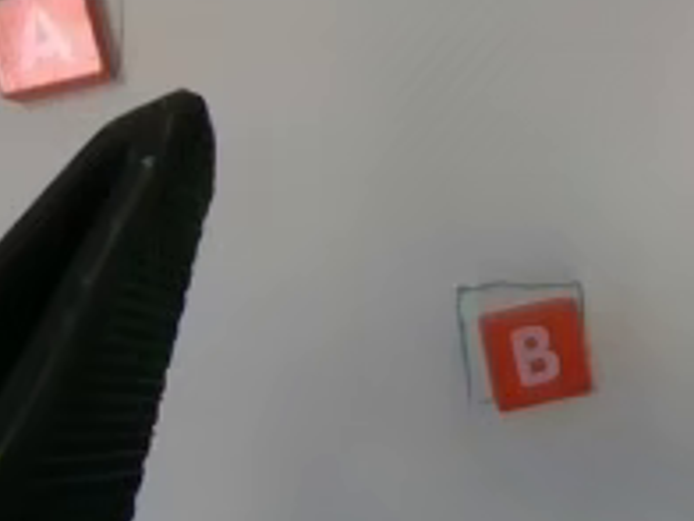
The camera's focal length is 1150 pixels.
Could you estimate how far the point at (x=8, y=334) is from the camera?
~9.7cm
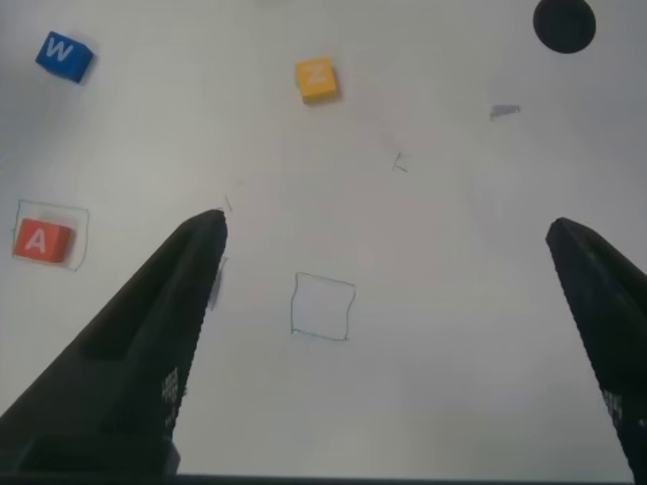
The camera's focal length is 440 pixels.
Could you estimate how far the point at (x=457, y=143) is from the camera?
~37.4cm
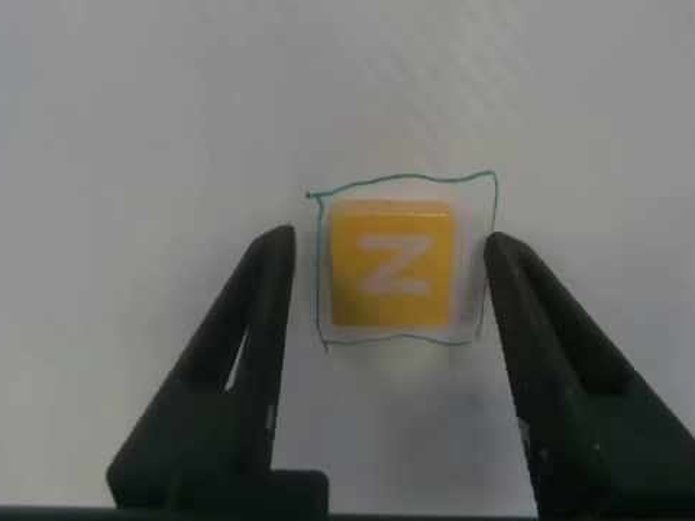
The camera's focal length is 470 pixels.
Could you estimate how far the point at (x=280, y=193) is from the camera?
~12.7cm
